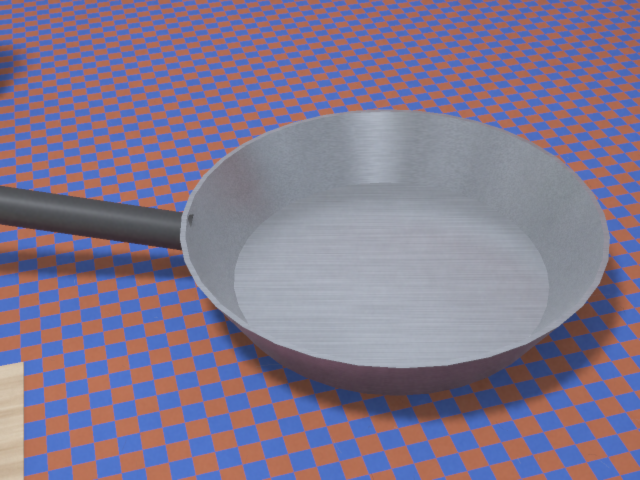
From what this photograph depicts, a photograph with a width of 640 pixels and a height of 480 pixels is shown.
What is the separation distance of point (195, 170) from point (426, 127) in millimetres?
164

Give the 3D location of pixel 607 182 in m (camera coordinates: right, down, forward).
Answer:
(0.195, -0.039, 0.620)

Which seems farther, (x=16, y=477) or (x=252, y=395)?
(x=252, y=395)

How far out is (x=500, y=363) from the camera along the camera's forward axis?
45.7 centimetres

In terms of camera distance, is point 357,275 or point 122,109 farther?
point 122,109

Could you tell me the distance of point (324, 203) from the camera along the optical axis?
600 millimetres

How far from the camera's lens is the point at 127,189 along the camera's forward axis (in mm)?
625

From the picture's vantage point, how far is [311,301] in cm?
52.4

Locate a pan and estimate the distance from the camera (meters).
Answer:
[373, 245], 0.564 meters

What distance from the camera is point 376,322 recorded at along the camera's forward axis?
510 mm

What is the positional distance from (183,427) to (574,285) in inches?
8.72

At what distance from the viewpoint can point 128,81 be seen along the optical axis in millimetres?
748

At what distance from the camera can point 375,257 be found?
0.555 metres

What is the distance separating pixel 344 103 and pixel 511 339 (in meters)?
0.282

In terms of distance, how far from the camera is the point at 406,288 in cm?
53.2

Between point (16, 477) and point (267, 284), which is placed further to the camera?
point (267, 284)

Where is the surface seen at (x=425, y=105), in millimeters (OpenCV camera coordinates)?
(82, -104, 707)

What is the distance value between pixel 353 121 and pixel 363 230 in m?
0.082
